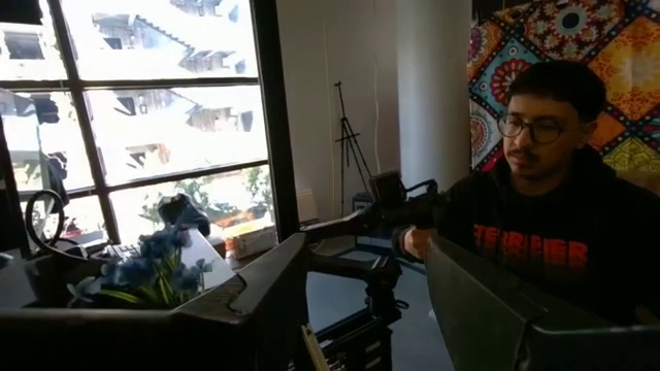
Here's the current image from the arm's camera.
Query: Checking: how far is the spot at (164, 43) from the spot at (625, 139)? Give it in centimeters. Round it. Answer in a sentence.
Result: From the spot at (164, 43) to the spot at (625, 139) it is 332 centimeters.
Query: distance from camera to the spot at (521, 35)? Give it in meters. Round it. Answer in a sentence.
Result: The spot at (521, 35) has a depth from the camera of 1.62 meters.
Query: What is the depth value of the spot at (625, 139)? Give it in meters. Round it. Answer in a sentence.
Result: Looking through the camera, the spot at (625, 139) is about 1.43 meters away.
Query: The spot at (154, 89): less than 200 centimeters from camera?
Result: no
